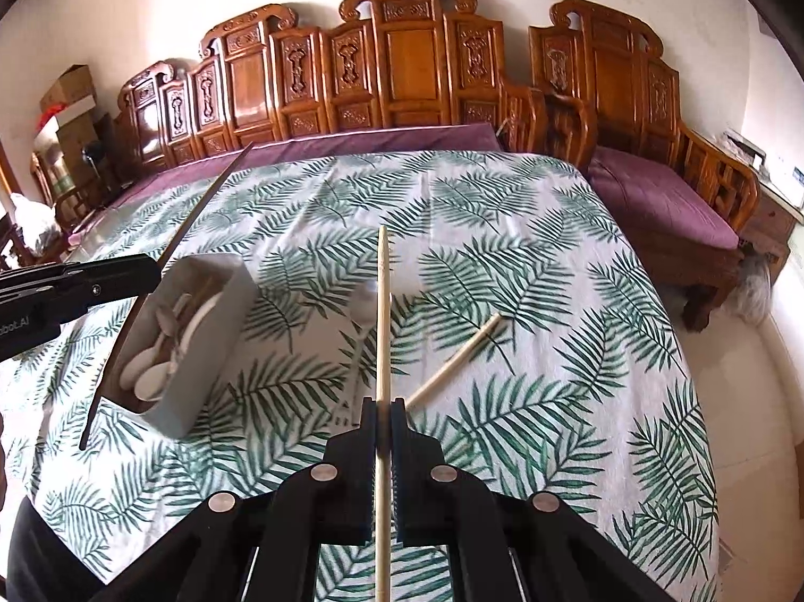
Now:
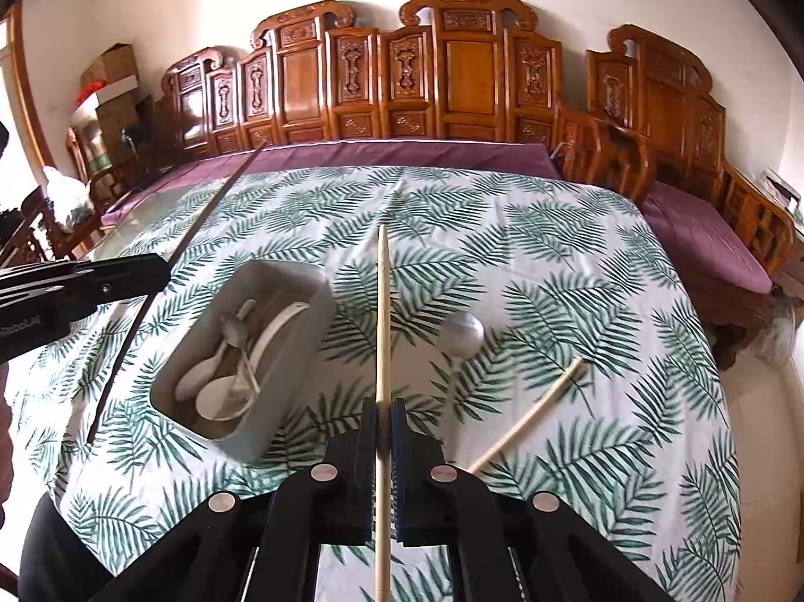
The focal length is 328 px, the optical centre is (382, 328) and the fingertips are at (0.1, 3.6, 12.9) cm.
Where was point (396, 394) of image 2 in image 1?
[308, 365]
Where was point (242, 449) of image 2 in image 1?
[174, 427]
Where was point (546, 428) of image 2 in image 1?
[458, 387]
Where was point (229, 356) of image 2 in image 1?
[166, 345]
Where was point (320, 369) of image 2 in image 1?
[241, 348]
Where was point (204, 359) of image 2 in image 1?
[144, 350]
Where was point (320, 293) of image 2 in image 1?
[239, 279]
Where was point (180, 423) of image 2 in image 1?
[128, 409]
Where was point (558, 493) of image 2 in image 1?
[476, 456]
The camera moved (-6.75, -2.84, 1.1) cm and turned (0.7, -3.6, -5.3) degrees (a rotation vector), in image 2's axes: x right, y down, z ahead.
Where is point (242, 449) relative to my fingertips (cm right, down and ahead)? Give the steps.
In image 1: (174, 427)
Lens distortion: too large to triangulate
Depth by eye ≈ 23.4 cm
Right of the camera ≈ -11.3 cm
Down from the camera ≈ 9.8 cm
Offset = (right, down, depth) − fingertips = (-11.3, 9.8, 23.4) − (0.1, 3.6, 12.9) = (-11.4, 6.2, 10.5) cm
Between the fingers? no
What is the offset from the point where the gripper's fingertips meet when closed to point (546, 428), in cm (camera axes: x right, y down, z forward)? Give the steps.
In image 1: (458, 387)
Lens distortion: too large to triangulate
Depth by eye ≈ 25.0 cm
Right of the camera ≈ 14.2 cm
Down from the camera ≈ 8.7 cm
Offset = (right, down, depth) − fingertips = (14.2, 8.7, 25.0) − (0.1, 3.6, 12.9) = (14.1, 5.1, 12.1) cm
Between the fingers? no
